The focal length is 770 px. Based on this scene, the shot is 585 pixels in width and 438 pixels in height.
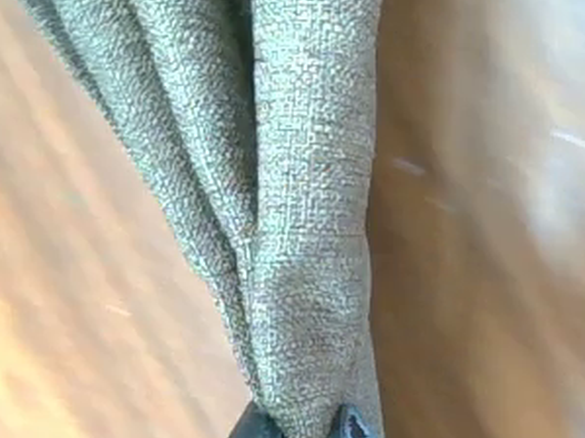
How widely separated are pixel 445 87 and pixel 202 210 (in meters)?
0.062

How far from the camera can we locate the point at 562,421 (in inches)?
6.75

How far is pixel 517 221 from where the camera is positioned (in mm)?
172

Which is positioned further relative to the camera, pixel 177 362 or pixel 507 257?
pixel 177 362

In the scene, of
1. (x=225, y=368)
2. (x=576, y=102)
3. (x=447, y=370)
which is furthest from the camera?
(x=225, y=368)

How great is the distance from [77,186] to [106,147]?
0.017 m

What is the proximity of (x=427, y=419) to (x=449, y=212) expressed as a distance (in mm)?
52

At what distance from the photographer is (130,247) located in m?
0.227

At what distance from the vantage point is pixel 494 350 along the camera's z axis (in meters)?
0.177

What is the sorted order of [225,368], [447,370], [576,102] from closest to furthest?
[576,102] → [447,370] → [225,368]

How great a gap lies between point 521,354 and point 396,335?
3.1 cm

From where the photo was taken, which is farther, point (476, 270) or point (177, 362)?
point (177, 362)

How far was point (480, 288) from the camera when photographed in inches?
6.98

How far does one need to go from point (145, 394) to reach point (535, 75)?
14.3cm

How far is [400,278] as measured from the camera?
187mm

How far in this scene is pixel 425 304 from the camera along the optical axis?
0.605 ft

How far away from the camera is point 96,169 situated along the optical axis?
22.9cm

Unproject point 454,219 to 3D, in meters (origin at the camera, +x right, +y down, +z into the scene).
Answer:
(0.038, 0.000, 0.178)

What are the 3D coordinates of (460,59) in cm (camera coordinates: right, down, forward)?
(3.7, -3.4, 17.4)

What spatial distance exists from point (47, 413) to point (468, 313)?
151 millimetres

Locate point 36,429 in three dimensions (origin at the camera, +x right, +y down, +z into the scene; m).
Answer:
(-0.088, 0.072, 0.259)

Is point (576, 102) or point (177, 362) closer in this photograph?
point (576, 102)

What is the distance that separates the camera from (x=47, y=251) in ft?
0.798
